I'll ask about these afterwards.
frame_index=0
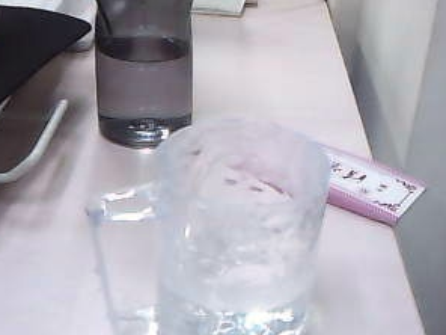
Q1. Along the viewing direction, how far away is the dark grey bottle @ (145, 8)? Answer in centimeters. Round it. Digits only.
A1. 46

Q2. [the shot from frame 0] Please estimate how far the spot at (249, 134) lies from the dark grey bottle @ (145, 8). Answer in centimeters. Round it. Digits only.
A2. 17

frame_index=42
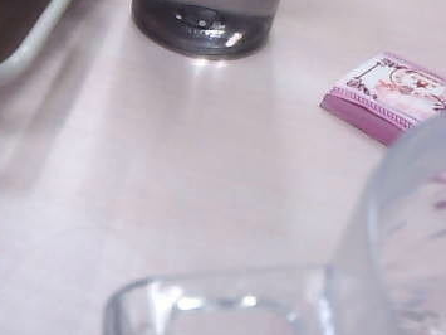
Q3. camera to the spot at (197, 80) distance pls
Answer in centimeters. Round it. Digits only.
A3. 25

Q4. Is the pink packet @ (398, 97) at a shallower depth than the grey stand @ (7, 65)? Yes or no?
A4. no

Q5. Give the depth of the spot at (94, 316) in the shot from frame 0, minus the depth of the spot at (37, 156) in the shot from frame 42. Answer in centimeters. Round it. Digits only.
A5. 16

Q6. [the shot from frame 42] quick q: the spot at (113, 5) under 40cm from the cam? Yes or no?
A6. yes

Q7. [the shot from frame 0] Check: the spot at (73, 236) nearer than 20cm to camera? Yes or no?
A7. no

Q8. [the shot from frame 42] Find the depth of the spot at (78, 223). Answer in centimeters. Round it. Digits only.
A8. 18

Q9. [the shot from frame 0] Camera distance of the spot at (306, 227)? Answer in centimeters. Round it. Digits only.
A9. 29

